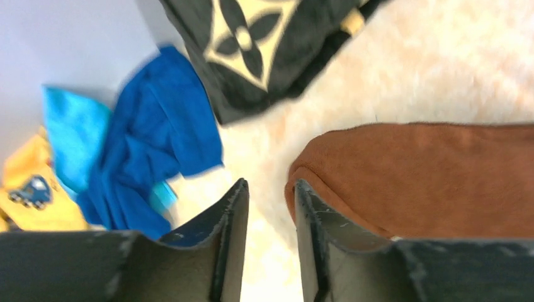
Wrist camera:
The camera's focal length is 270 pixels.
[request] The blue towel at (162,144), left or right of the fingertips, and how much?
A. left: 7.1 inches
B. right: 7.1 inches
[reply] A
[request] What is the lateral distance, with direction, from the gripper tips to the brown towel at (421,179)?
A. left: 7.0 inches
B. right: 7.0 inches
[reply] B
[request] if the hand moves 18 inches straight ahead, does it still fall short of the blue towel at (162,144)
A. Yes
B. No
[reply] B
[request] Along the gripper's pointing direction, would the brown towel at (421,179) lie beyond a 9 inches advance?
A. Yes
B. No
[reply] B
